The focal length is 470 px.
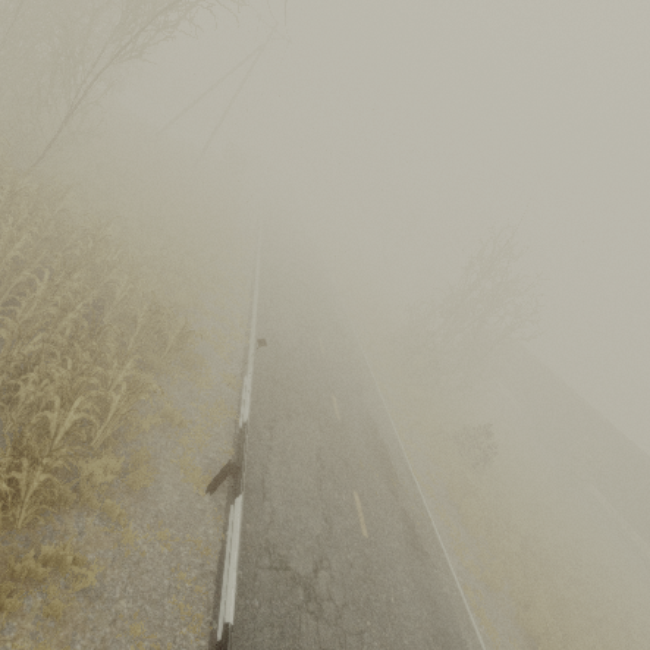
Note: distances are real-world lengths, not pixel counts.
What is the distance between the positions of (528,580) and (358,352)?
1260 centimetres

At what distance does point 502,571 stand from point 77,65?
21.3 m

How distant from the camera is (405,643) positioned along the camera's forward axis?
9847 mm

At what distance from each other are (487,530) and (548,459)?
2097 cm

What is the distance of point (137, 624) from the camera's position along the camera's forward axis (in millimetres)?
6865

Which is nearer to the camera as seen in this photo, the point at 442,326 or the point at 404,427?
the point at 404,427

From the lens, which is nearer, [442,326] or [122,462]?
[122,462]

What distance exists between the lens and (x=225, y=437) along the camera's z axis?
1176cm

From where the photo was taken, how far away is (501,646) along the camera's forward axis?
12621 millimetres

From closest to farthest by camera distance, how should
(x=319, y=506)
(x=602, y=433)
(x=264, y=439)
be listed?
(x=319, y=506) < (x=264, y=439) < (x=602, y=433)

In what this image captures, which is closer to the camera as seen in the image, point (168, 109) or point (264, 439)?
point (264, 439)

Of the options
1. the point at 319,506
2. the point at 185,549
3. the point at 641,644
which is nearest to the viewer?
the point at 185,549

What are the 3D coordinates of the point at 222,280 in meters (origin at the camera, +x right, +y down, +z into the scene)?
(-4.35, -1.90, 19.97)

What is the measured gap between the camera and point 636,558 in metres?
29.0

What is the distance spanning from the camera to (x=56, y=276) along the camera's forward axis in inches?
387

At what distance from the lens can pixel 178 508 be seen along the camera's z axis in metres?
9.08

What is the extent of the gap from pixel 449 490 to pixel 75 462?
47.3 ft

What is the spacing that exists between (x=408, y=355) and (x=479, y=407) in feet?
28.2

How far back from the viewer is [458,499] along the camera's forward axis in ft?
59.0

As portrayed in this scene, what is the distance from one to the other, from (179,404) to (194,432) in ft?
2.96
